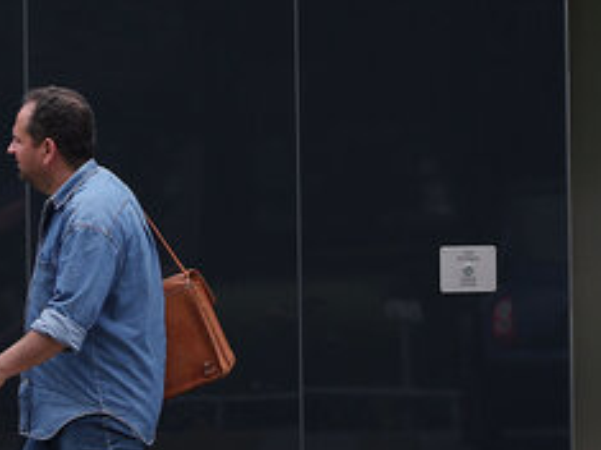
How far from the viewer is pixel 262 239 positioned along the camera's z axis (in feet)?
25.0

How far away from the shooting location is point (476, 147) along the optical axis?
7.74m

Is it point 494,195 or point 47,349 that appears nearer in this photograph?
point 47,349

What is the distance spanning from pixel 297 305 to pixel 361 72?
76 centimetres

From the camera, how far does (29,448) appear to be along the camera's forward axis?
681cm

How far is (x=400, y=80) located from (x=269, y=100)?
1.38 ft

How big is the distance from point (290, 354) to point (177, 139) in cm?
76

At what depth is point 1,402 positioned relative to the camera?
7518mm

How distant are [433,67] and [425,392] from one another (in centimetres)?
103

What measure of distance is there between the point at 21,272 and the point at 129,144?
20.8 inches

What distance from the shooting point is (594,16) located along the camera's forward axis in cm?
802

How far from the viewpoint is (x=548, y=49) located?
25.5ft

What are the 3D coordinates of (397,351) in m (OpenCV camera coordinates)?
(0.30, 0.40, 7.68)

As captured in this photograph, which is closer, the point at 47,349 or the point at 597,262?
the point at 47,349

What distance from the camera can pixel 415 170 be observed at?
25.3ft

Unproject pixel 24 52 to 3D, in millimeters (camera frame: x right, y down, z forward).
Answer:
(-867, -545, 7547)

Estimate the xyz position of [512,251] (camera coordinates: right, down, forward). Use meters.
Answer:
(0.67, 0.09, 7.74)

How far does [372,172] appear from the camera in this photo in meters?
7.68

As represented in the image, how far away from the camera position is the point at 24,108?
22.0ft

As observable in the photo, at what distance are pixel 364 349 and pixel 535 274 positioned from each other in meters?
0.59

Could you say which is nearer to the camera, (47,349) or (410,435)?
(47,349)
